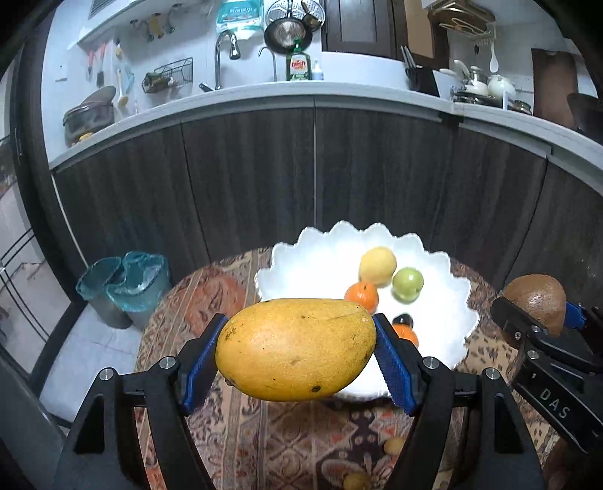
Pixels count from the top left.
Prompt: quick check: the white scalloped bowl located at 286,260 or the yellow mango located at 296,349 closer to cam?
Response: yellow mango

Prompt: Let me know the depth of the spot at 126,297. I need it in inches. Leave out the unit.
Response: 27

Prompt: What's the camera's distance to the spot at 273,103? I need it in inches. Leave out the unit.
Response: 21

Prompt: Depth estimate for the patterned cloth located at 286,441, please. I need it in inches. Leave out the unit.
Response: 7

